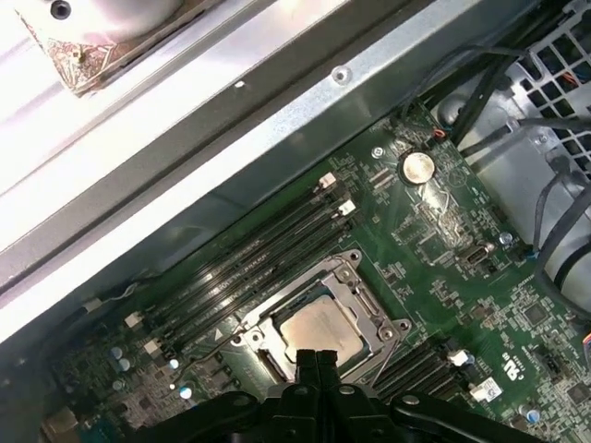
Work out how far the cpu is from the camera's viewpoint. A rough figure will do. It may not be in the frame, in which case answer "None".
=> 23 cm
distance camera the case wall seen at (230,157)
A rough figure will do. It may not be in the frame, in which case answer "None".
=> 9 cm
